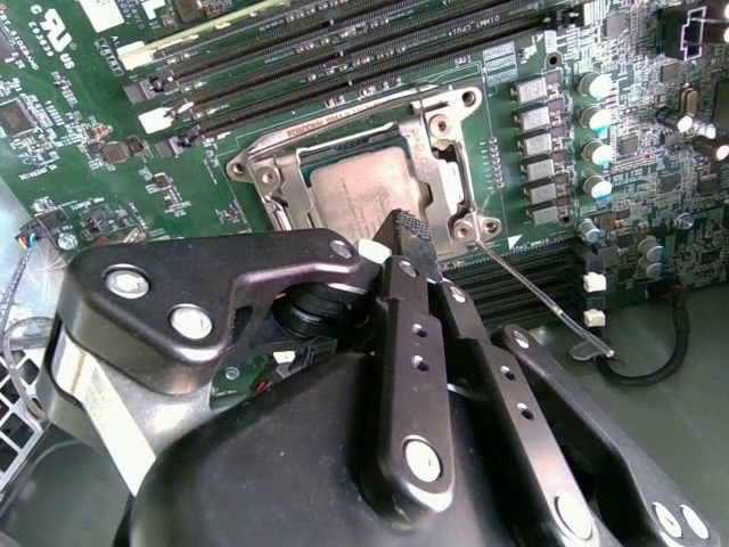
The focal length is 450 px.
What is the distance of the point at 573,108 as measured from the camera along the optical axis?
0.557 ft

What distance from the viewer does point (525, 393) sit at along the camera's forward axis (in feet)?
0.29

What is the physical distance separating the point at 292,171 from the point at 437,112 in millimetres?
59

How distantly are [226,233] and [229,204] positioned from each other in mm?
14

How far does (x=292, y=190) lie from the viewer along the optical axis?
0.589ft

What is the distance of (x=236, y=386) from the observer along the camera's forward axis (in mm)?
249

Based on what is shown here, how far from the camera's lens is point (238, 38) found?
15.3 cm

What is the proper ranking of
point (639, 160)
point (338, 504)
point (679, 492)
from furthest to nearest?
point (639, 160), point (679, 492), point (338, 504)

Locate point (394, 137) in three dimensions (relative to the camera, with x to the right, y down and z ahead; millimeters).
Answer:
(12, -50, 169)

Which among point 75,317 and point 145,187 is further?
point 145,187

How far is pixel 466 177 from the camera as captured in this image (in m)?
0.17

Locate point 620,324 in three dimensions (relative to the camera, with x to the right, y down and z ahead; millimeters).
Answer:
(123, 26, 215)

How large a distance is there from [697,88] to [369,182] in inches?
5.00

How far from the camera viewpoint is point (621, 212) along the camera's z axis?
193mm

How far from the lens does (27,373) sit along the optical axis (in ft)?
0.79

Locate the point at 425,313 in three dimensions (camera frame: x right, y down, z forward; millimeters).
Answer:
(14, 10, 102)

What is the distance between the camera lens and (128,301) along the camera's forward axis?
0.07 metres

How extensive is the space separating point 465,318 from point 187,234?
0.14m

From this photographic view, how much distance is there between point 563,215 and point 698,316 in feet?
0.27

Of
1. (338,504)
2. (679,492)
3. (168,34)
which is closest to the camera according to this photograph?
(338,504)

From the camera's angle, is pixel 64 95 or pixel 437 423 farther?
pixel 64 95

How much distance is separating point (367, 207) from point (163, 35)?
0.312ft
